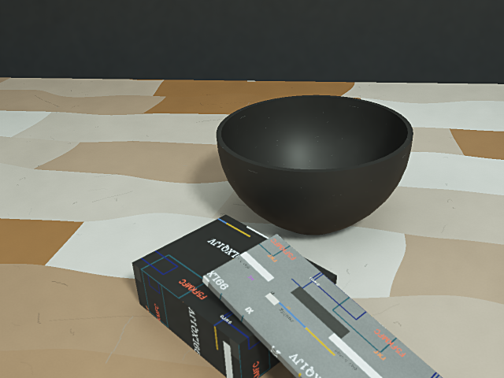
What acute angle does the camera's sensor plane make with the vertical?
29 degrees
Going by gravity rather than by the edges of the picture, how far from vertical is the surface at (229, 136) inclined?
6 degrees
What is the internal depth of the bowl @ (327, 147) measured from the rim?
5.8cm
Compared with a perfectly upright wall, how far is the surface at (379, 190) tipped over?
15 degrees
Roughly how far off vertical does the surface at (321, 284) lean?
74 degrees
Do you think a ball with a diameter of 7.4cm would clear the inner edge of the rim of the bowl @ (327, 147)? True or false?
True
